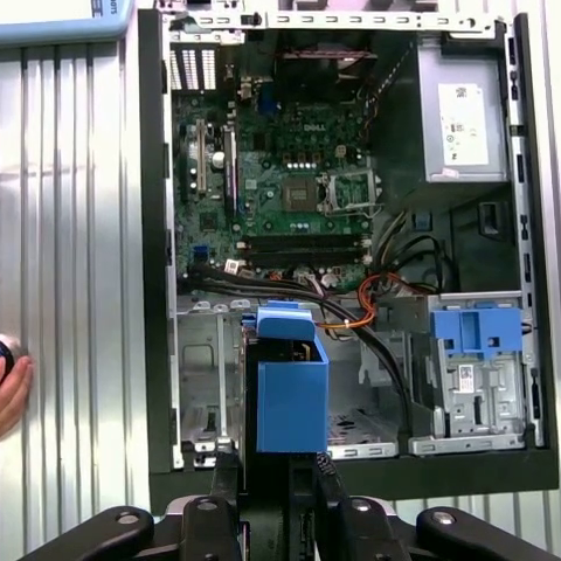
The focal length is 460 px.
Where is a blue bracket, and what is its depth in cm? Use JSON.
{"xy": [293, 388], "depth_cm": 12.4}
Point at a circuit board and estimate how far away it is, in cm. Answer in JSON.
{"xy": [306, 181], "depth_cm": 56.3}
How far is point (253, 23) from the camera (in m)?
0.409
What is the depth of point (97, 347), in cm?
55.6
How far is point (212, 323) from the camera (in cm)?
56.0
